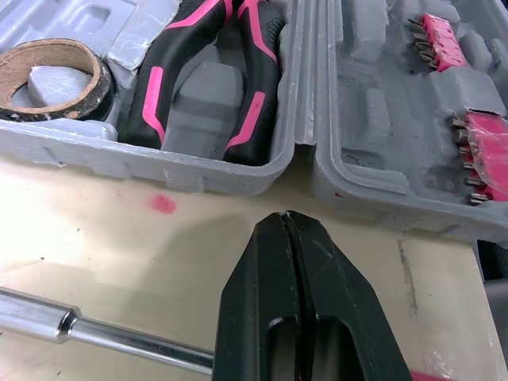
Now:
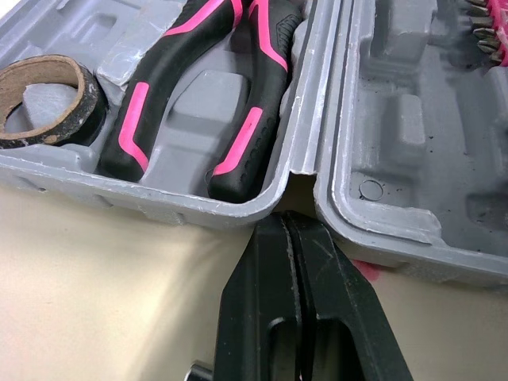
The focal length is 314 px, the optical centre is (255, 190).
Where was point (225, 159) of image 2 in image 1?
[240, 132]
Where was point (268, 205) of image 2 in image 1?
[283, 167]
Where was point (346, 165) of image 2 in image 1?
[338, 137]
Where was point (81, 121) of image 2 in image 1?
[98, 99]
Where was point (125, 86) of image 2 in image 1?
[135, 70]
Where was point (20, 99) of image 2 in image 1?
[24, 80]
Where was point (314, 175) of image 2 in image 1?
[315, 145]
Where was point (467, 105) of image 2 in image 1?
[415, 99]
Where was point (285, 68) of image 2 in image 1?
[276, 62]
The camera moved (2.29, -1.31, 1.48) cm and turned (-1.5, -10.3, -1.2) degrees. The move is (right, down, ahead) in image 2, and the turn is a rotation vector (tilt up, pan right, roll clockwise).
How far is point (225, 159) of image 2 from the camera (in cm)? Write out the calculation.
Match in image 1: (240, 132)
Lens distortion: small
Corrected for the turn = (240, 132) rotated by (1.5, 10.3, 1.2) degrees = (298, 123)
Parallax in x = 298 − 225 = 73 px
Pixels from centre = 298 − 255 = 43 px
Depth = (focal length × move right − pixels from centre × move ahead) / parallax = (314 × 2.29 − 43 × 1.48) / 73 = (719.06 − 63.64) / 73 = 655.42 / 73 = 9.0 cm
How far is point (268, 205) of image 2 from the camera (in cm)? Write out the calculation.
Match in image 1: (283, 167)
Lens distortion: small
Corrected for the turn = (283, 167) rotated by (1.5, 10.3, 1.2) degrees = (342, 159)
Parallax in x = 342 − 268 = 74 px
Pixels from centre = 342 − 255 = 87 px
Depth = (focal length × move right − pixels from centre × move ahead) / parallax = (314 × 2.29 − 87 × 1.48) / 74 = (719.06 − 128.76) / 74 = 590.3 / 74 = 8.0 cm
